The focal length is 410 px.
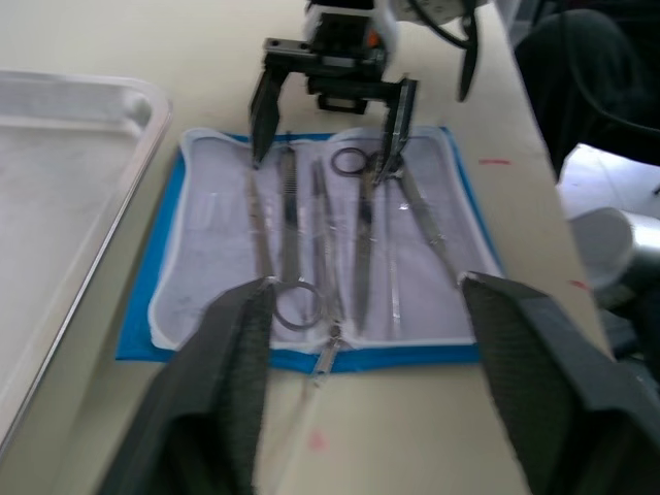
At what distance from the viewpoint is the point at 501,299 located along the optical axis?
78 mm

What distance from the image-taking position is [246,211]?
0.23 m

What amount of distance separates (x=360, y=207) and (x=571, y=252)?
118 millimetres

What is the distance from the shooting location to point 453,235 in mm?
221

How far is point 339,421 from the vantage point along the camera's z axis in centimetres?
16.7

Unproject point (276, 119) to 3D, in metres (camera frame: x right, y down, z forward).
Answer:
(-0.035, -0.083, 0.262)

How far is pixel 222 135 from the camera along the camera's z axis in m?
0.27

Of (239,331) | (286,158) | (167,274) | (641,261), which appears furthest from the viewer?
(641,261)

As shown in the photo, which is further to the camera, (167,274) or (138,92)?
(138,92)

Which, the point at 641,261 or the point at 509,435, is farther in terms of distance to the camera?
the point at 641,261

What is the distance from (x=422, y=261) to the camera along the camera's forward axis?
8.27 inches

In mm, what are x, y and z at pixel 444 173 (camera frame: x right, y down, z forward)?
(71, -46, 251)

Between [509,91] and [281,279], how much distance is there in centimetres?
24.4

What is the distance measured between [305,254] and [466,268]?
0.08m

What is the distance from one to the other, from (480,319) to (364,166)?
177 mm

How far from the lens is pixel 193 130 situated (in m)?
0.27

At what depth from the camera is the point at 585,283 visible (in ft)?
0.68

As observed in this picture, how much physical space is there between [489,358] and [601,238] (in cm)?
36.5

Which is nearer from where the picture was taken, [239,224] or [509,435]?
[509,435]

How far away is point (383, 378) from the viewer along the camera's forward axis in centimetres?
17.7

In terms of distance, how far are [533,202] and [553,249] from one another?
0.114 feet

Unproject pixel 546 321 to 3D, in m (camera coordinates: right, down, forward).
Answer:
(0.036, 0.012, 0.068)

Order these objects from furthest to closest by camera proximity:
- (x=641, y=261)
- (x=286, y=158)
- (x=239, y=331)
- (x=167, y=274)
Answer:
(x=641, y=261)
(x=286, y=158)
(x=167, y=274)
(x=239, y=331)
